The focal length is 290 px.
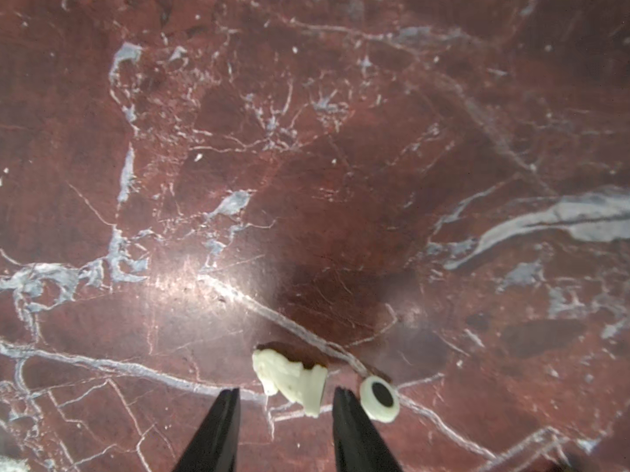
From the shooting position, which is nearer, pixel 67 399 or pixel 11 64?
pixel 11 64

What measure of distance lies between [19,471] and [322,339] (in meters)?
0.180

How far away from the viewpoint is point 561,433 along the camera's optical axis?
0.134m

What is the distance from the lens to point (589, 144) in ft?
0.363

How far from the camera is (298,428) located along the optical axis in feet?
0.441

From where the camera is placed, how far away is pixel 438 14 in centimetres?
10.2

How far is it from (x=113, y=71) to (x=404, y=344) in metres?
0.151

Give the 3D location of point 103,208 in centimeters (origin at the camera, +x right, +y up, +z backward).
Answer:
(-8.8, 1.1, -11.4)

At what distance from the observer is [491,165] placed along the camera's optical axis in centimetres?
11.2

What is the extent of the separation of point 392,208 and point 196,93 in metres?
0.083

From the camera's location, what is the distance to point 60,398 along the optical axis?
0.132 m

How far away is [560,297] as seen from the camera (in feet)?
0.399

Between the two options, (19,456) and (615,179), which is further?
(19,456)

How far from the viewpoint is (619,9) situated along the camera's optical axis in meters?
0.103

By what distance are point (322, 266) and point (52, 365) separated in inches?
5.41

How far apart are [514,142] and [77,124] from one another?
162 millimetres

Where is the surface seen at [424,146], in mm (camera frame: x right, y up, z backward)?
(38, 30, -110)

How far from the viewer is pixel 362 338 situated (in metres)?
0.125

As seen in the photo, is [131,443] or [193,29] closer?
[193,29]

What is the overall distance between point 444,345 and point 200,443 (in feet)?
0.322

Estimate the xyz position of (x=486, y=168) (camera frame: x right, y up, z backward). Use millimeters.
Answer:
(60, 22, -112)
